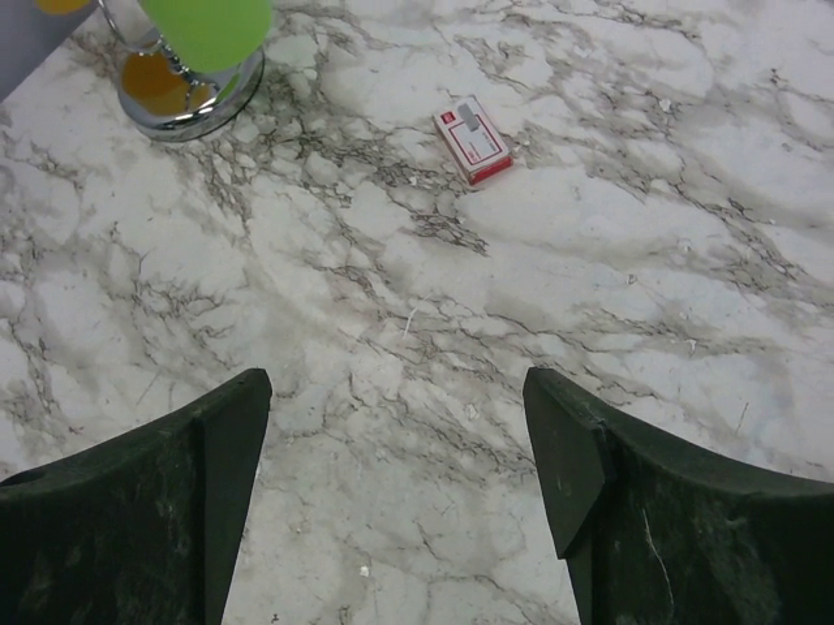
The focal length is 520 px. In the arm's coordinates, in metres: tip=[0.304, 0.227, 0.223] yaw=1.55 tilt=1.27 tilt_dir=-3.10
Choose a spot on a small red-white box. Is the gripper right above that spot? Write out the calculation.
Small red-white box: at (482, 155)
Spot straight below the gripper: (466, 456)
Offset right in the picture ≈ 0.025 m
Offset up in the picture ≈ 0.221 m
Picture right, in the arm's axes = (cos(yaw), sin(yaw)) = (cos(1.55), sin(1.55)) = (0.021, 1.000)
Picture up, in the arm's axes = (-sin(yaw), cos(yaw)) = (-1.000, 0.021)
Move = offset right × picture right + offset up × picture up = 0.025 × (0.021, 1.000) + 0.221 × (-1.000, 0.021) = (-0.220, 0.030) m
Goal = tip + move = (0.304, 0.227) + (-0.220, 0.030) = (0.084, 0.257) m
Distance to move = √((-0.220)² + 0.030²) = 0.222 m
Lined up (within 0.02 m)? 0.222 ≥ 0.02, so no
